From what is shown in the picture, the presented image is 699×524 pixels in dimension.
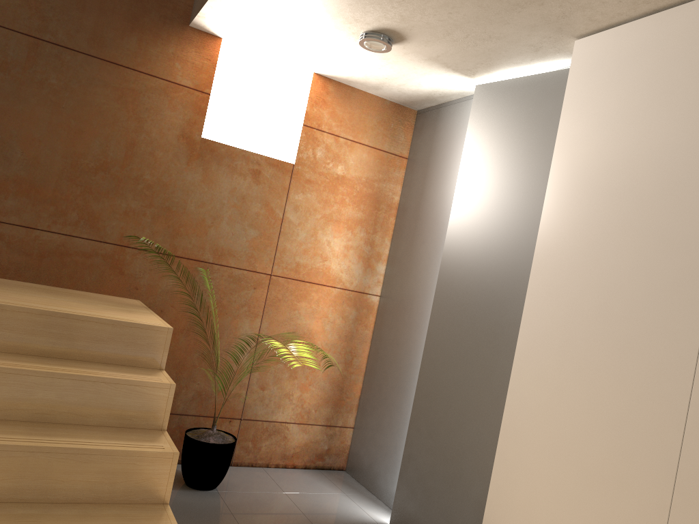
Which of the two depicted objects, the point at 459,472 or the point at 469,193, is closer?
the point at 459,472

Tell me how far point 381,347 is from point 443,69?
1.78 m

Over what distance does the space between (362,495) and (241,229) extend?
1791 mm

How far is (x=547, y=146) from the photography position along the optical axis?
296 centimetres

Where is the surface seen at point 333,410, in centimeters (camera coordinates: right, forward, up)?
(-11, 405, -99)

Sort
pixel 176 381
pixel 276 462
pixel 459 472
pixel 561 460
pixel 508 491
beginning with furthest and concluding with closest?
pixel 276 462 > pixel 176 381 > pixel 459 472 > pixel 508 491 > pixel 561 460

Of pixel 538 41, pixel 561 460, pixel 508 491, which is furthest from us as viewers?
pixel 538 41

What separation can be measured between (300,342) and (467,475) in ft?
4.59

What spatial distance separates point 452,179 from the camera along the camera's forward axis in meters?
3.67

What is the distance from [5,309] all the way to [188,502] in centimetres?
141

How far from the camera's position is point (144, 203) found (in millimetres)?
3428

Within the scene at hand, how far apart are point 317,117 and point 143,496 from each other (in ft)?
8.38

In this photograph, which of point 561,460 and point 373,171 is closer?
point 561,460

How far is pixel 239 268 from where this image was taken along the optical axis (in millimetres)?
3704

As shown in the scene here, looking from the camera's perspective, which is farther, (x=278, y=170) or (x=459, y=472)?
(x=278, y=170)

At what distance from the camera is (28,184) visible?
10.4ft

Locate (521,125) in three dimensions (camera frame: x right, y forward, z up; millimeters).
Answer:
(883, 3114, 704)

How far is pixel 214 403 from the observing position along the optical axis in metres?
3.68

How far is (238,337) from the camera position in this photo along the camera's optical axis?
3.73 meters

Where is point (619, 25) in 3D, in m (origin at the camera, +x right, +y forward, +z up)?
(1.12, 2.51, 0.98)

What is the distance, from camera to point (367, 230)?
13.4 feet

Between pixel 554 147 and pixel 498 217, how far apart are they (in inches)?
17.3

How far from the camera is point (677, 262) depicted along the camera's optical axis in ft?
6.73
